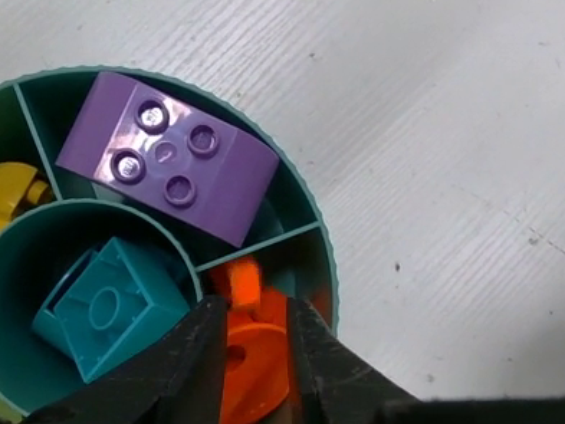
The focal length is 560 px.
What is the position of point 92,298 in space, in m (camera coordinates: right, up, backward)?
(-0.058, -0.026, -0.169)

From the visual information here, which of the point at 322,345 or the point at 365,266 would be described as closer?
the point at 322,345

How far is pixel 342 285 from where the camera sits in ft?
0.908

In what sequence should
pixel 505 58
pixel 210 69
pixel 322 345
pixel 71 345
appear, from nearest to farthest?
1. pixel 322 345
2. pixel 71 345
3. pixel 210 69
4. pixel 505 58

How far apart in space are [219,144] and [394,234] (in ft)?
0.469

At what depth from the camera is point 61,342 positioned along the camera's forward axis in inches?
6.89

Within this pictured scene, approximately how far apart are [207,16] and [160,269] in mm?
154

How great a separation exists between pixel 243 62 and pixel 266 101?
0.022 metres

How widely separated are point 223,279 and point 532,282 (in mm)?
174

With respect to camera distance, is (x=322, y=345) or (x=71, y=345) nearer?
(x=322, y=345)

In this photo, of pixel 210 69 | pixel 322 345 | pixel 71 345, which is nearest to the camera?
pixel 322 345

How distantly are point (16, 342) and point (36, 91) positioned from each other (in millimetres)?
78

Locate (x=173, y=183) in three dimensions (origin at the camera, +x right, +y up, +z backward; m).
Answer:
(-0.031, 0.008, -0.161)

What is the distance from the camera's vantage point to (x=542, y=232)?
29.3 centimetres

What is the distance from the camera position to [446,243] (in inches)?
11.23

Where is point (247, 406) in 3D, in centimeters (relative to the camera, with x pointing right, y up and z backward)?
(-1.3, -7.1, -20.0)

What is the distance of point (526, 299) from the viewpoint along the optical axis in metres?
0.289

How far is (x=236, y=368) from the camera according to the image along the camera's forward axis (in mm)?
201

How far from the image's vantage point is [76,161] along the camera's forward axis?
0.161m

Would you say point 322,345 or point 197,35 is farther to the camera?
point 197,35

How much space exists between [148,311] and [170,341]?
45 mm

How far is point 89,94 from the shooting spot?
169 mm

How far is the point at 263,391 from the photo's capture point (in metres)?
0.200
